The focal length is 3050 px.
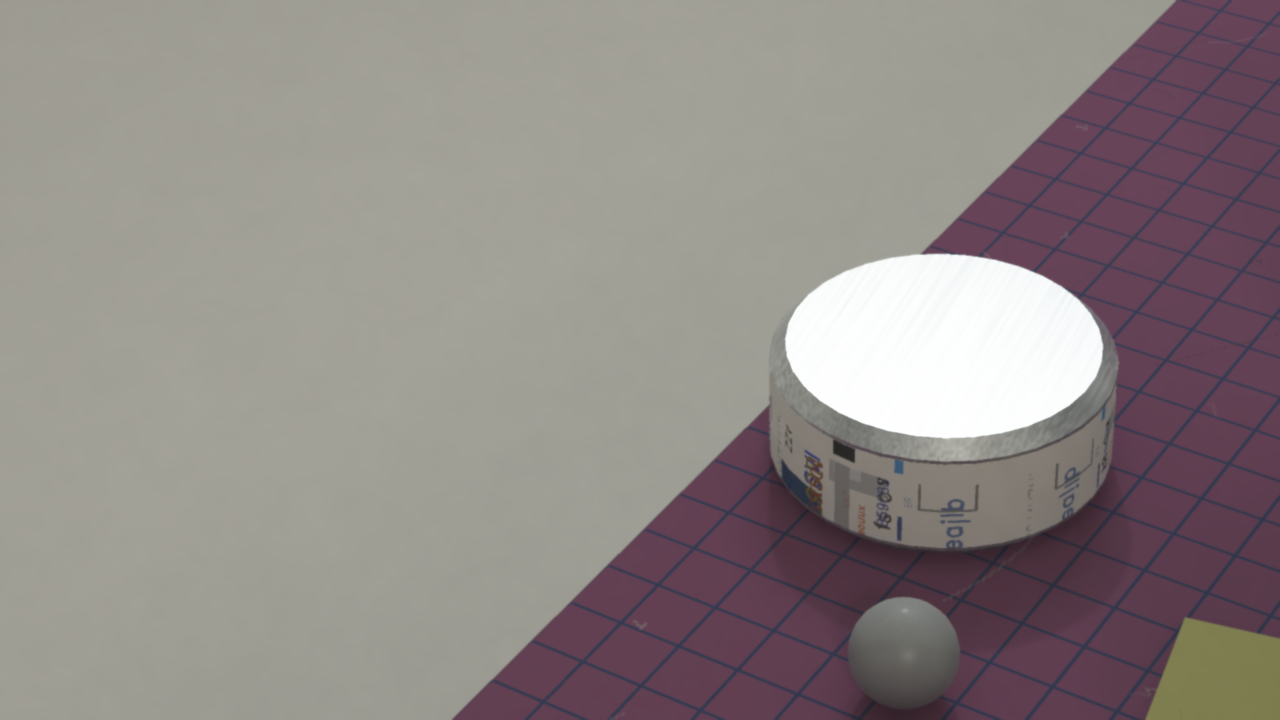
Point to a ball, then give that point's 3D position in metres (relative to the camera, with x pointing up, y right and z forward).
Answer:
[903,653], at (-0.065, 0.058, 0.672)

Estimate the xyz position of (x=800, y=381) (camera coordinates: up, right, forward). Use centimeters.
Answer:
(-0.5, 3.9, 73.2)

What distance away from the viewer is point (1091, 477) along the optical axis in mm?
736

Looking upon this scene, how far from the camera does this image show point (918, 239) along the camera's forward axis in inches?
79.52

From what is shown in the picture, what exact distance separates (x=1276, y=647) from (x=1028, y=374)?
0.088 m

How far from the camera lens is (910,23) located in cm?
225.4

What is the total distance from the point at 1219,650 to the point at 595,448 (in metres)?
1.158

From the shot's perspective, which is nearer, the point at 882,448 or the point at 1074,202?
the point at 882,448

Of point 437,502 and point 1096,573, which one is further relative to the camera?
point 437,502

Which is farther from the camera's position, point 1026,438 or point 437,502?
point 437,502

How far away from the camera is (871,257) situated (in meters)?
2.004

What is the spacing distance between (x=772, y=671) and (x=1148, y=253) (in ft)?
0.657

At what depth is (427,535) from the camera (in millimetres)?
1782

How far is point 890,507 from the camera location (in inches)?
28.44

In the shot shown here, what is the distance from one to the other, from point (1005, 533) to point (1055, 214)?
0.501ft

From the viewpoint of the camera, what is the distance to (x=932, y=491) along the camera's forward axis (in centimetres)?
71.6

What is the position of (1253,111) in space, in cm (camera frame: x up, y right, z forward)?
(7.3, 18.0, 89.3)

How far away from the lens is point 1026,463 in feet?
2.347
